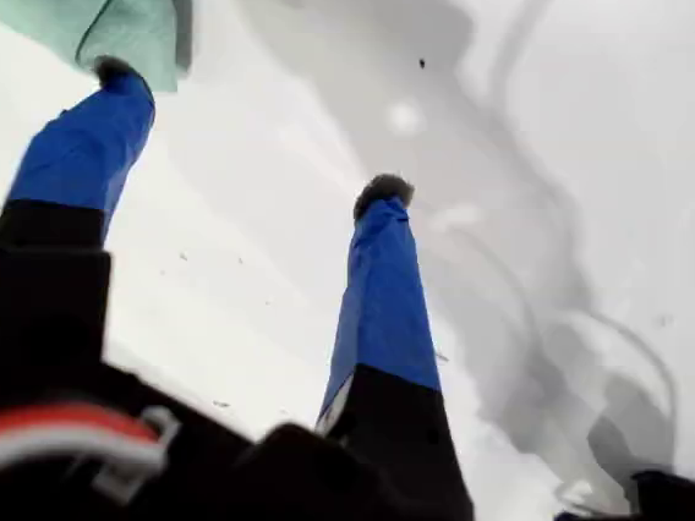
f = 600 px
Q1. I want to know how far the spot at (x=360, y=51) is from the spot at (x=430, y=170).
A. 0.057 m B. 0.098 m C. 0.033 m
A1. A. 0.057 m

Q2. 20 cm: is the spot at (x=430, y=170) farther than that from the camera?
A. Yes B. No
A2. A. Yes

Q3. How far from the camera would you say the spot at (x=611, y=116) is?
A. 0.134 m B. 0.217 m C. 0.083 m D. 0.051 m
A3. B. 0.217 m

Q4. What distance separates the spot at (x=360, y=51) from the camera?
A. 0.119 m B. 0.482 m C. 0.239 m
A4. C. 0.239 m

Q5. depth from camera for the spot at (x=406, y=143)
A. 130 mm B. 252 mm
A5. B. 252 mm

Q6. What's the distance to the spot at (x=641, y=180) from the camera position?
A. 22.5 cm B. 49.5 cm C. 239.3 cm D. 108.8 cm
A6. A. 22.5 cm

